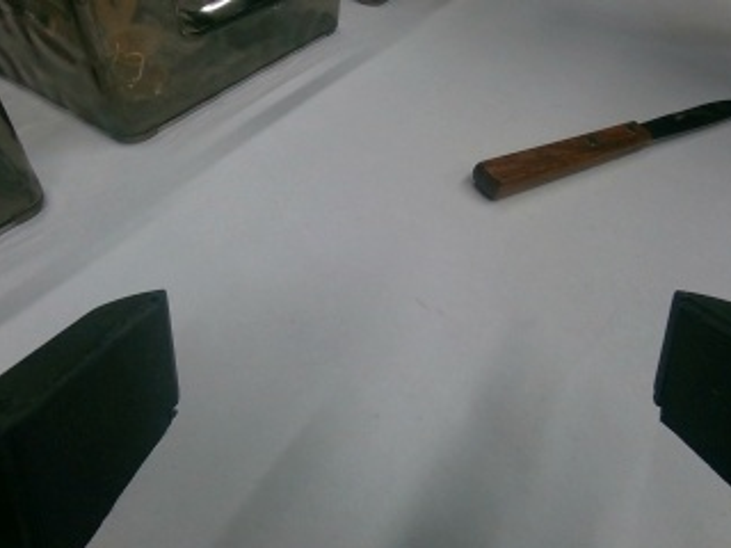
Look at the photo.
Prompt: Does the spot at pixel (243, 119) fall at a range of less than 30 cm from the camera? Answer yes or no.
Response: yes

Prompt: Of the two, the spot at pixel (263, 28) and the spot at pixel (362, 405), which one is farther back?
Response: spot at pixel (263, 28)

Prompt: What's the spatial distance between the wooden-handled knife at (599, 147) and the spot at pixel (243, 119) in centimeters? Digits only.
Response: 15.7

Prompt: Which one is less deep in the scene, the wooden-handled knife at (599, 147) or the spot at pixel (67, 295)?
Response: spot at pixel (67, 295)

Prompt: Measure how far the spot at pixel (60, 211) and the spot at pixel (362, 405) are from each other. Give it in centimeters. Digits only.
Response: 12.6

